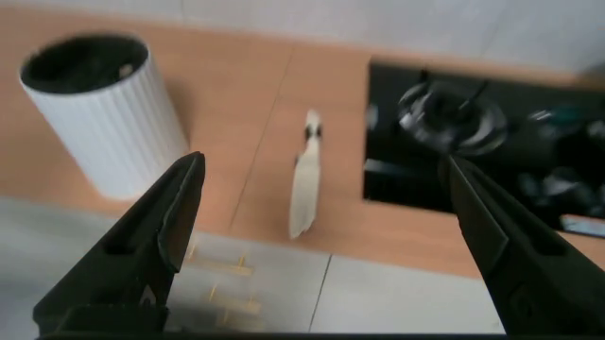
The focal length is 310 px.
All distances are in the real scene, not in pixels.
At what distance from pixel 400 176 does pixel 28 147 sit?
2.159 ft

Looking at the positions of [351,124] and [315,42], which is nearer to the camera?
[351,124]

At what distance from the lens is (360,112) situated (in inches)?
24.95

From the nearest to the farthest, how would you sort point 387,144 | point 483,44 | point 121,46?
point 121,46 → point 387,144 → point 483,44

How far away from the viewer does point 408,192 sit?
514 mm

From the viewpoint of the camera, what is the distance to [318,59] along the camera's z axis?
752 millimetres

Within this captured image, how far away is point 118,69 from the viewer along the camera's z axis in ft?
1.287

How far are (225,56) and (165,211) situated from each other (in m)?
0.717

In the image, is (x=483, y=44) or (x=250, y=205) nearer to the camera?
(x=250, y=205)

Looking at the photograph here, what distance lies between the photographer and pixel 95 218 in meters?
0.487

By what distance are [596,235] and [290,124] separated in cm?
53.9

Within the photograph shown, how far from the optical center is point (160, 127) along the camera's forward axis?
0.431 metres

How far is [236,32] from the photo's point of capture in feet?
2.669

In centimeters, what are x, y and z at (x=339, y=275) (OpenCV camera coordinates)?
(6.3, 17.1, 49.8)

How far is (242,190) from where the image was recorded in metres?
0.503

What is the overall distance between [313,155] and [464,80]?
17.49 inches

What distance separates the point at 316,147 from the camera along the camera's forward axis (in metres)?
0.544

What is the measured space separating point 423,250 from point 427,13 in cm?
57.6

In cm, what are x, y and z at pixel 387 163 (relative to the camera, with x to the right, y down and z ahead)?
(15.4, -1.2, 55.0)

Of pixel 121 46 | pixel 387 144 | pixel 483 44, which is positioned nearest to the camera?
pixel 121 46

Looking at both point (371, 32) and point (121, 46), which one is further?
point (371, 32)

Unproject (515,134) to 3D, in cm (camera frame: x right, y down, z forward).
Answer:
(43.1, -7.2, 61.1)

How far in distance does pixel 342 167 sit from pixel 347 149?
0.045 m
